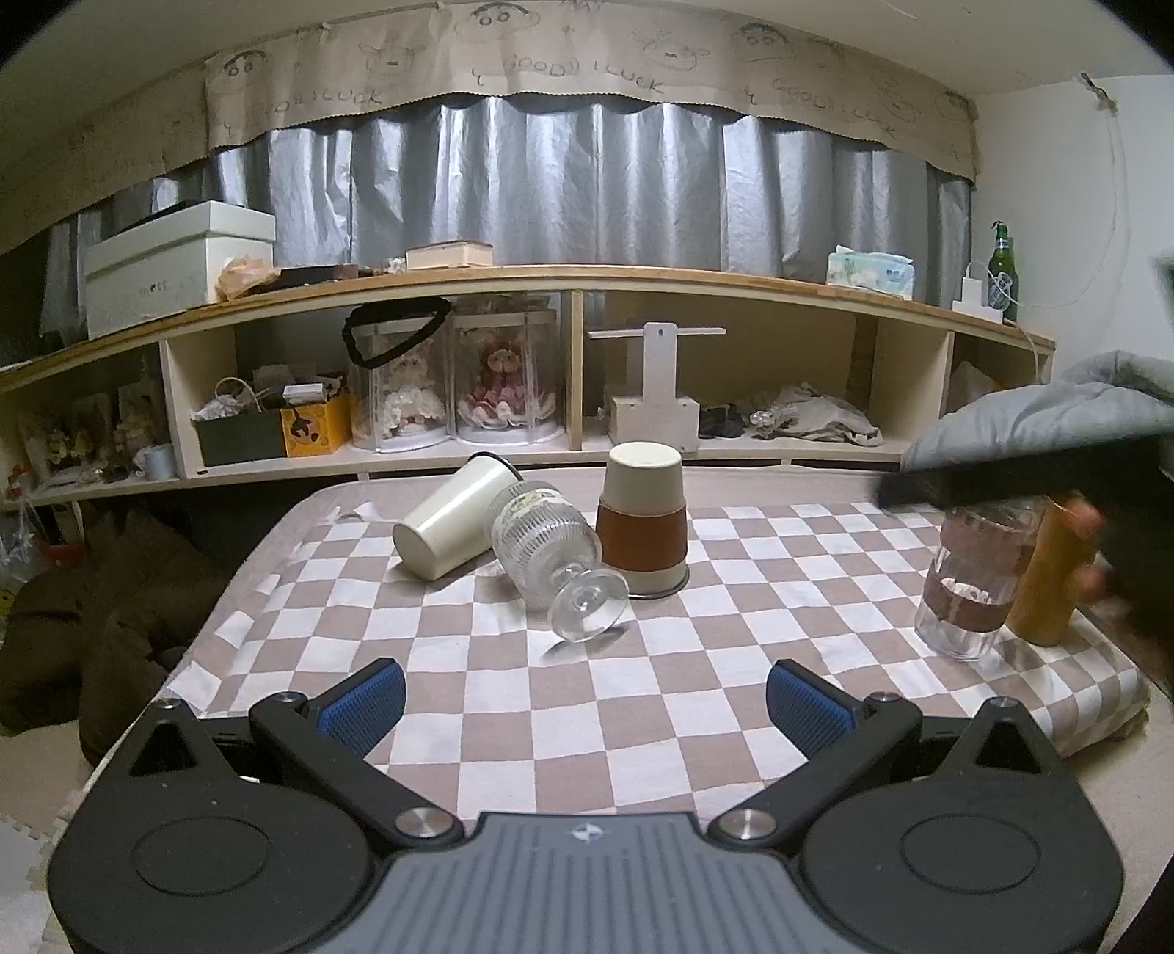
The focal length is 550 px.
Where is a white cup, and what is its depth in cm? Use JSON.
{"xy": [442, 534], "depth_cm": 41.9}
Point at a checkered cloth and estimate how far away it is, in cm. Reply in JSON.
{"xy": [650, 717], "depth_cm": 30.8}
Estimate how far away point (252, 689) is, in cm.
30.7
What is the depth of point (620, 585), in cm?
37.6
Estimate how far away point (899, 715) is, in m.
0.084
